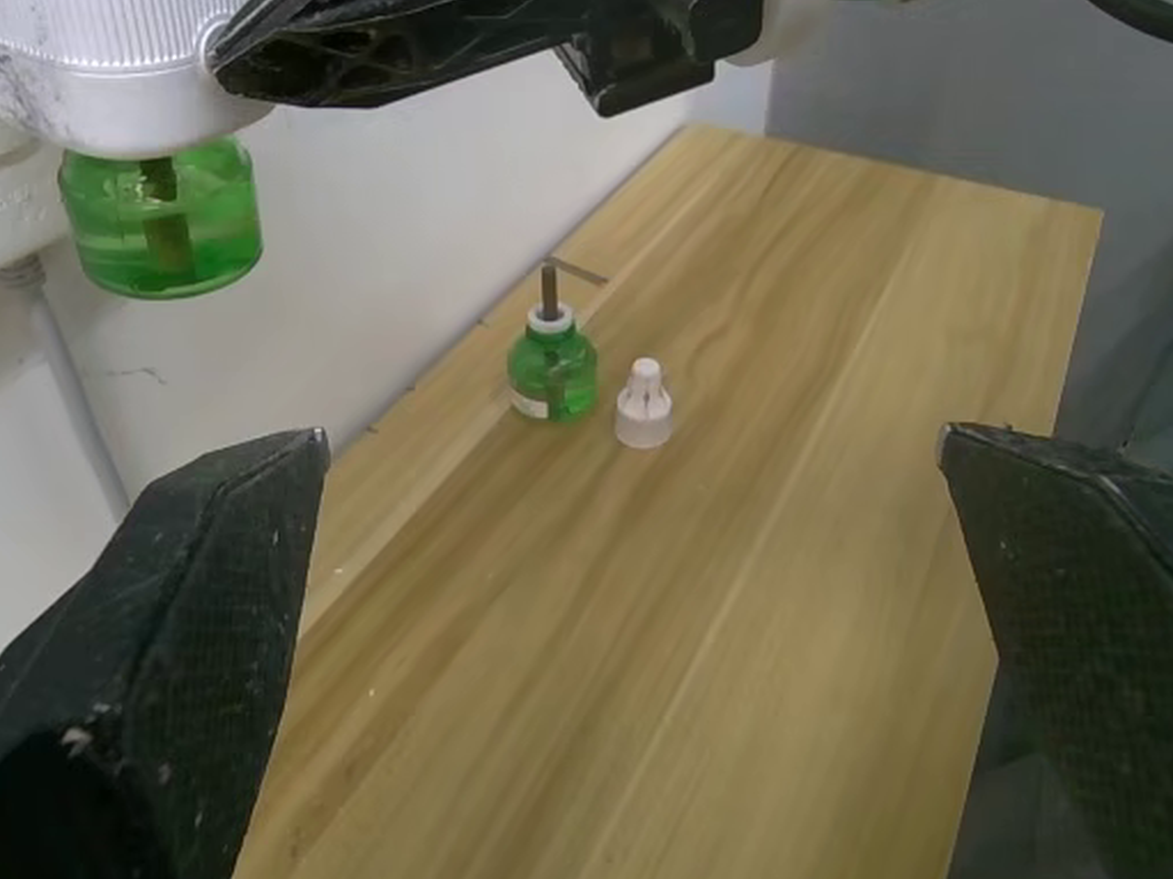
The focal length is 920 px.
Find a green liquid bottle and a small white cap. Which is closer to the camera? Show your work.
Green liquid bottle: pixel (166, 226), depth ≈ 19.9 cm
Small white cap: pixel (646, 409), depth ≈ 41.6 cm
Compare the depths: 19.9 < 41.6
Closer to the camera: green liquid bottle
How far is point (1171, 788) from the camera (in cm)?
6.5
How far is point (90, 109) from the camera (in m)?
0.17
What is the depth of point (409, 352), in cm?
46.6
